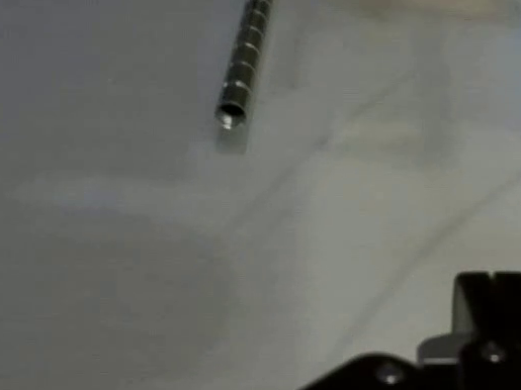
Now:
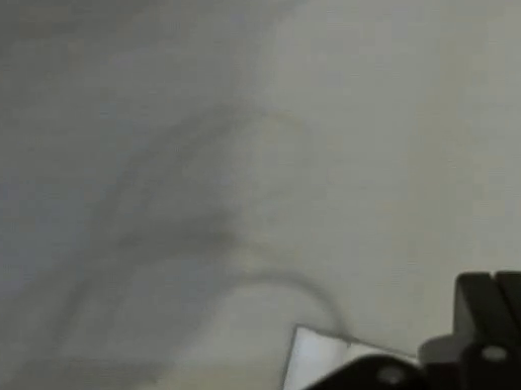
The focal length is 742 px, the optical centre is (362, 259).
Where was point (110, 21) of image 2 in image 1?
[186, 372]
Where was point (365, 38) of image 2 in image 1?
[388, 341]
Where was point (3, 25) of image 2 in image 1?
out of view
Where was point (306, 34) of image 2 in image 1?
[340, 348]
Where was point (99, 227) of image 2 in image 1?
out of view
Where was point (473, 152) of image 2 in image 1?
out of view
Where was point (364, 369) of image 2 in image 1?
on the gripper
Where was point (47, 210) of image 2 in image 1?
out of view
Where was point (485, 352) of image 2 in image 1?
on the gripper
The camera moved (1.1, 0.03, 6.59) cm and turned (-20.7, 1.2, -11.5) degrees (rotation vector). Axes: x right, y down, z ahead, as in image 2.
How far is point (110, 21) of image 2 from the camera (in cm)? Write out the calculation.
Match in image 1: (186, 372)
Lens distortion: small
Corrected for the turn = (186, 372) rotated by (20.7, -1.2, 11.5) degrees = (174, 62)
Shift in x = 174 - 110 = 64 px
Pixels from centre = 174 - 362 = -188 px
Depth = (focal length × move right - pixels from centre × move ahead) / shift = (742 × 1.1 - (-188) × 6.59) / 64 = (816.2 - (-1238.92)) / 64 = 2055.12 / 64 = 32.1 cm
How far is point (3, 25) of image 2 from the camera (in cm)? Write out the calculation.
Match in image 1: out of view, so can't triangulate
Depth by eye ≈ 30.7 cm
